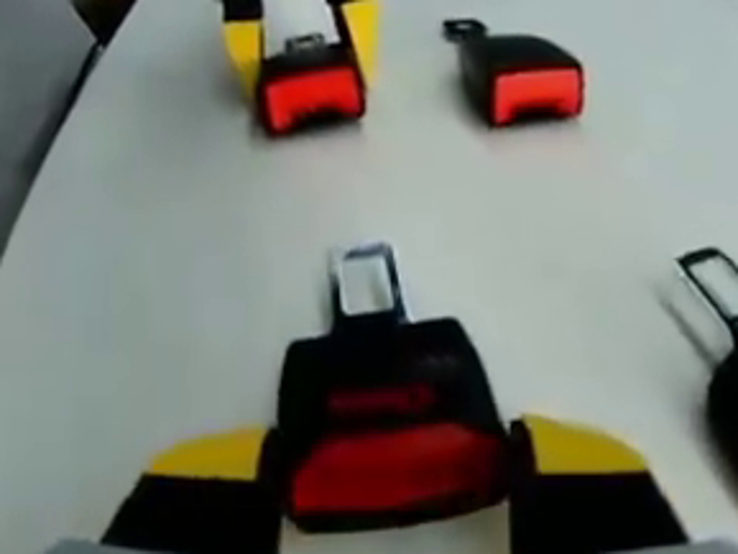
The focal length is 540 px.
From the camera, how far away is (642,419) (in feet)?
0.43

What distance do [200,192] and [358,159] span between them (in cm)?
7.2

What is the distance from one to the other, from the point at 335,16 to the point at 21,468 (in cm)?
26.4

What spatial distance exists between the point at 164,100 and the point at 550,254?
0.836ft

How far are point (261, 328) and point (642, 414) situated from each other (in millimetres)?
117

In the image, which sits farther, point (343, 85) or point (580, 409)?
point (343, 85)

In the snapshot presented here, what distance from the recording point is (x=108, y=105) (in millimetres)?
319

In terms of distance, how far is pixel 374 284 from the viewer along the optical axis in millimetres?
163

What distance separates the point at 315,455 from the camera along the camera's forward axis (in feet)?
0.35

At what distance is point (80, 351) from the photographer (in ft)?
0.55

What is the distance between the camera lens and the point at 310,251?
19.4 cm

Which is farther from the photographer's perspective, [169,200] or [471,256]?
[169,200]

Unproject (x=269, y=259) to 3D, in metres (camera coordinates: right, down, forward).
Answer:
(-0.036, -0.006, 0.194)

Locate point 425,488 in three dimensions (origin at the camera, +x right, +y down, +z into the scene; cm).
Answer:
(1.1, 4.5, 10.7)

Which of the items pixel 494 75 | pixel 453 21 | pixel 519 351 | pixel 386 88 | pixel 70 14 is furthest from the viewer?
pixel 70 14

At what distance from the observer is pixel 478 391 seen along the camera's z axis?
0.12 metres

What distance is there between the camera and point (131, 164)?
0.26 meters

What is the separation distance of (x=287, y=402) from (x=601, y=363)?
0.292ft

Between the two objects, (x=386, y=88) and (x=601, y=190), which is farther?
(x=386, y=88)

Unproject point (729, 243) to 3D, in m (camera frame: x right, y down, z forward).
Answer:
(0.136, -0.008, 0.171)

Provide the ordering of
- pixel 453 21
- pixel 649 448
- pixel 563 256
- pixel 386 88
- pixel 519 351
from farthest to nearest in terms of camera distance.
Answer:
1. pixel 453 21
2. pixel 386 88
3. pixel 563 256
4. pixel 519 351
5. pixel 649 448

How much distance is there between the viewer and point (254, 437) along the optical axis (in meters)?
0.11

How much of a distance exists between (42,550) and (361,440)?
0.10 m
